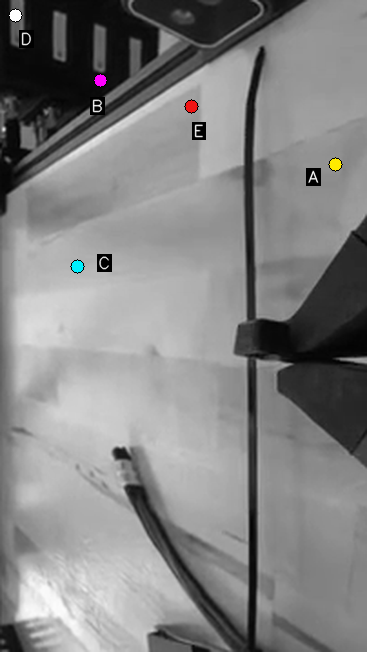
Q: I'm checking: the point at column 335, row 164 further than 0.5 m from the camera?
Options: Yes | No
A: No
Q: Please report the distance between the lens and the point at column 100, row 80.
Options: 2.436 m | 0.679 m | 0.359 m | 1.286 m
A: 0.679 m
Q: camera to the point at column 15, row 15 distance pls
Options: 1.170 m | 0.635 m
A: 0.635 m
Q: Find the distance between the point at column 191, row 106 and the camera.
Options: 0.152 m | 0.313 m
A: 0.313 m
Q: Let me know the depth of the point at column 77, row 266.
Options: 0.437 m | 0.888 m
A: 0.437 m
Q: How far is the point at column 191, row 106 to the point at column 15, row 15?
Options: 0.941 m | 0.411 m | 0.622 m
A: 0.411 m
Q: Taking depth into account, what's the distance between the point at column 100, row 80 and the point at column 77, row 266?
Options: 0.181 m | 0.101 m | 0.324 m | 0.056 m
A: 0.324 m
